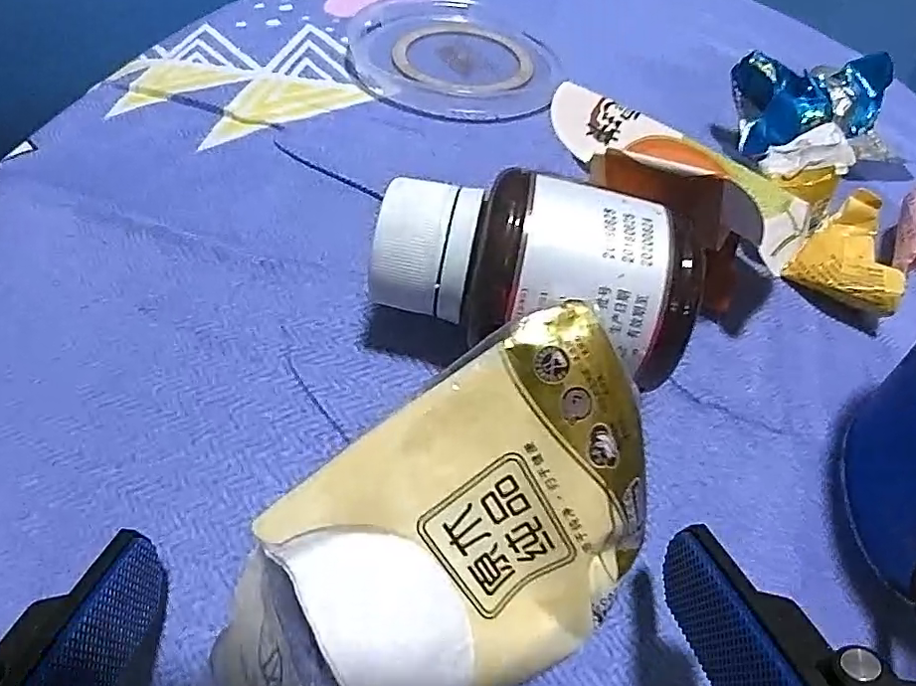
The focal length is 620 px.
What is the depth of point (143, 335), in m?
0.14
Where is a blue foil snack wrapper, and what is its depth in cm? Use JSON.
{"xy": [780, 101], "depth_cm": 17.6}
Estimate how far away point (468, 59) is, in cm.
21.9
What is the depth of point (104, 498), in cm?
12.3
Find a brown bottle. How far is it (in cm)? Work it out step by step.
Location: (470, 258)
Edges: (378, 220), (697, 309)
Apparent span = √((697 - 378)² + (309 - 220)²) = 331 px
True span ≈ 6.7 cm
Distance = focal length · true span / apparent span = 620 · 6.7 / 331 = 12.5 cm
